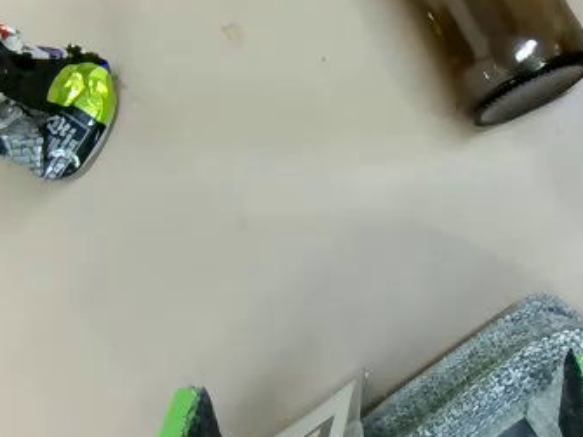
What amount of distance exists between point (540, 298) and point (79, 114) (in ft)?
0.680

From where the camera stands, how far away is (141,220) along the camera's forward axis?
0.905 ft

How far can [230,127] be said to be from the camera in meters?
0.269

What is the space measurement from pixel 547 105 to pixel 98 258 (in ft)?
0.675

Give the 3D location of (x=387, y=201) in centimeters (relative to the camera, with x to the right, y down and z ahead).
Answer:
(3.8, -0.7, 24.9)

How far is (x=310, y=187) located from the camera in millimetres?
258

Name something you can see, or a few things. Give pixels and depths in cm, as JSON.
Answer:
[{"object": "tabletop", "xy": [291, 208], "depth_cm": 25.9}]

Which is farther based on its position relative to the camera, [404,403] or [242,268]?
[242,268]

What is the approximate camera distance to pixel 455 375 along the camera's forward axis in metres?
0.207

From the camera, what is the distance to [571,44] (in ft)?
0.633

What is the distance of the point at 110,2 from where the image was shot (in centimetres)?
29.2

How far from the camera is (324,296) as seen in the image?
252 mm

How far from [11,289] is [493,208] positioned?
228 mm

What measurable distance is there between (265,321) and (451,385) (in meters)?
0.086

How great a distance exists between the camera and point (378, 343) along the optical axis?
0.245 meters

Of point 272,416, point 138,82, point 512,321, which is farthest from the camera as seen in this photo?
point 138,82

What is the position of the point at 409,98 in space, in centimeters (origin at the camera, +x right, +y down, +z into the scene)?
(4.8, -4.9, 25.1)
